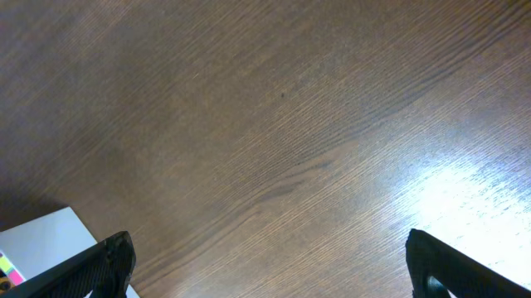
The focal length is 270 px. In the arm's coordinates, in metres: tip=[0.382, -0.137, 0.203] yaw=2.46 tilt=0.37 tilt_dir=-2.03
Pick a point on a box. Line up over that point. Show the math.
Box: at (41, 241)
Where the gripper would land: (279, 166)
Offset right in the picture ~ -0.244 m
Offset up in the picture ~ -0.077 m
Picture right, in the arm's axes = (cos(yaw), sin(yaw)) = (cos(2.46), sin(2.46)) = (-0.777, 0.630)
Picture up, in the arm's axes = (-sin(yaw), cos(yaw)) = (-0.630, -0.777)
Move = offset right * picture right + offset up * picture up = -0.244 * (-0.777, 0.630) + (-0.077) * (-0.630, -0.777) = (0.238, -0.094) m
New position = tip + move = (0.382, -0.137) + (0.238, -0.094) = (0.620, -0.231) m
Length of the move = sqrt(0.238**2 + (-0.094)**2) = 0.256 m
Lined up before moving (within 0.02 m)? 0.256 >= 0.02, so no
